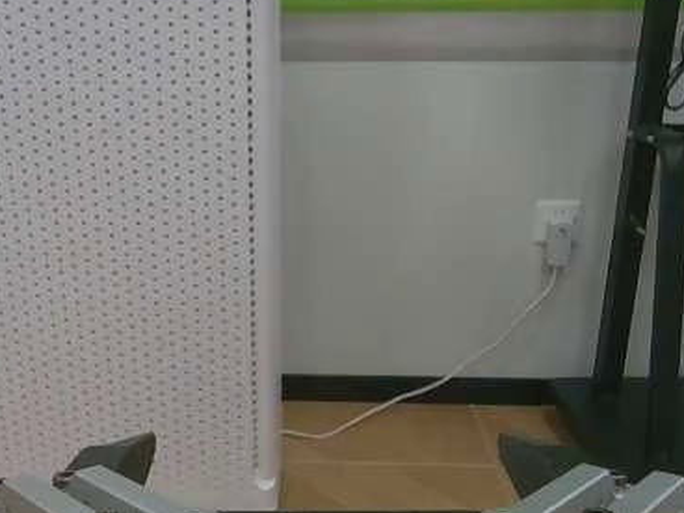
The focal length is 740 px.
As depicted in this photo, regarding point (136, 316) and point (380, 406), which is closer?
point (136, 316)

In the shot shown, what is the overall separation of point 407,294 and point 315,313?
0.632 feet

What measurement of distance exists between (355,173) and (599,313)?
1.878 ft

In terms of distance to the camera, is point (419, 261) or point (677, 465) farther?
point (419, 261)

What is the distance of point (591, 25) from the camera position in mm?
1353

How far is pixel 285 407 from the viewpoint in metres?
1.501

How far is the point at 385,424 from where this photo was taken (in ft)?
4.787

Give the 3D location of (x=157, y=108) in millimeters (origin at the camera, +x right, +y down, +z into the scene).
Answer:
(-218, -174, 853)

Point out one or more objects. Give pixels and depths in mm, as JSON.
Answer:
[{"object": "perforated cabinet", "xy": [28, 158], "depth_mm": 863}, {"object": "socket", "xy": [560, 227], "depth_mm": 1431}]

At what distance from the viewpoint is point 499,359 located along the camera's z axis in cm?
153.6

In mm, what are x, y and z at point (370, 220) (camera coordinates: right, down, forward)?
(55, -70, 1445)

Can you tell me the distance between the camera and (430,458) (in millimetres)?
1354

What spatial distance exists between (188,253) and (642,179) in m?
0.812

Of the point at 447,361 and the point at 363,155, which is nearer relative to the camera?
the point at 363,155

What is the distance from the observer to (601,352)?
1.400 metres

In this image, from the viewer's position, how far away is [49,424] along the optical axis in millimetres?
963

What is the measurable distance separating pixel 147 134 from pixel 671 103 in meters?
1.002

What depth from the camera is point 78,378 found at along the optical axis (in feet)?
3.100
